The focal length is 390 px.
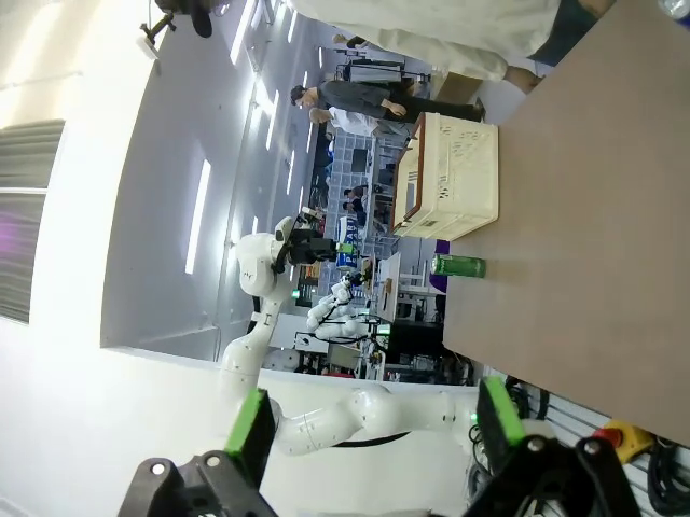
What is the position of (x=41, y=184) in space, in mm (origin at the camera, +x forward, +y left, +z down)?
(2072, 2087, -559)

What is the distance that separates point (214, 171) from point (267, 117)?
1.84 meters

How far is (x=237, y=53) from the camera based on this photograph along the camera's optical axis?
11.967ft

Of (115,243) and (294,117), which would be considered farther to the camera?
(294,117)

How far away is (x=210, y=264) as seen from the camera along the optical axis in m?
3.83

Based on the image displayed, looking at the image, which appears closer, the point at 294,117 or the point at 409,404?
the point at 409,404

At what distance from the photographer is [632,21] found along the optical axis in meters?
0.36

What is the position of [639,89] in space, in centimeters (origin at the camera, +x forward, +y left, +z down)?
(37.4, -40.1, -23.7)

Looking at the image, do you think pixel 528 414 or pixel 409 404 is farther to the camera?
pixel 409 404

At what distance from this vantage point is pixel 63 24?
2171 millimetres

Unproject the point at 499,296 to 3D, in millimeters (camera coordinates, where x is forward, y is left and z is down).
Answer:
(834, -358, 72)

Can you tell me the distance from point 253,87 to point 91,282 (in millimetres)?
3352

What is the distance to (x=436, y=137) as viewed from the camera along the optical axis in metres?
0.88

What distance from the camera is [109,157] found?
6.689ft

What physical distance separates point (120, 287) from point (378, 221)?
5080 millimetres

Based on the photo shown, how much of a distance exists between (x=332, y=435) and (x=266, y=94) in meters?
4.94

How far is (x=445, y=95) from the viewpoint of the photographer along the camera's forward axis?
374.9cm

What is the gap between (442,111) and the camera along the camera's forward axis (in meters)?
3.33

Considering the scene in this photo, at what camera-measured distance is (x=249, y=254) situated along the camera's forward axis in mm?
1023

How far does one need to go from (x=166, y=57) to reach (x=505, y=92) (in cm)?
266.2

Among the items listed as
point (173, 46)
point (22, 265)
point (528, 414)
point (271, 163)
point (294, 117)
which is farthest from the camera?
point (294, 117)

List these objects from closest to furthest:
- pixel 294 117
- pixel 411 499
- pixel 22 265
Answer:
1. pixel 411 499
2. pixel 22 265
3. pixel 294 117

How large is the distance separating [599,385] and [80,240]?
8.269 ft
